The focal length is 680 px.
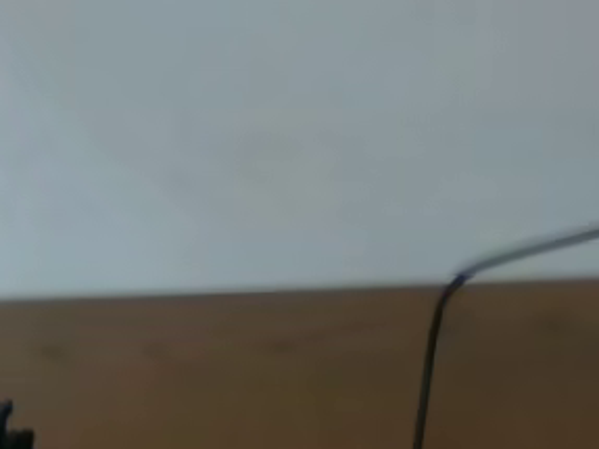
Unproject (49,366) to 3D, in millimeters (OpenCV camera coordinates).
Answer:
(-206, 117, 573)

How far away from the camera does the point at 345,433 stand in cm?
44.2

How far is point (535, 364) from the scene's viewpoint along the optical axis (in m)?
0.483

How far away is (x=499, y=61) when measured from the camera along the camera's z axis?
56.1 cm

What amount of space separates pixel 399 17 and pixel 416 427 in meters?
0.328

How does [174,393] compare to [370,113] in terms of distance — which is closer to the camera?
[174,393]

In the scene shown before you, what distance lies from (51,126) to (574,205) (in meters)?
0.485

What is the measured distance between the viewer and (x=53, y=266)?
0.693m

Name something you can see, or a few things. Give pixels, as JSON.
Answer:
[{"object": "cable", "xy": [424, 408]}]

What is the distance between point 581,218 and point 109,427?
42.8cm

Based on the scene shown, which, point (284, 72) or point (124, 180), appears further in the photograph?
point (124, 180)

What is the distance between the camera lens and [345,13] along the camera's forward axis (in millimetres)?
567

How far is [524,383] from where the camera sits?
466 mm

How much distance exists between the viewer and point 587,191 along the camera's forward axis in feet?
1.925

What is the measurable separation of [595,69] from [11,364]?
55.0cm

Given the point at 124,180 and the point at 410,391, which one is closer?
the point at 410,391

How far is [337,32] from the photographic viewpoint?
57.3 cm

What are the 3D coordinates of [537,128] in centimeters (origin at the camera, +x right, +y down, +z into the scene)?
(20.6, -8.3, 57.5)
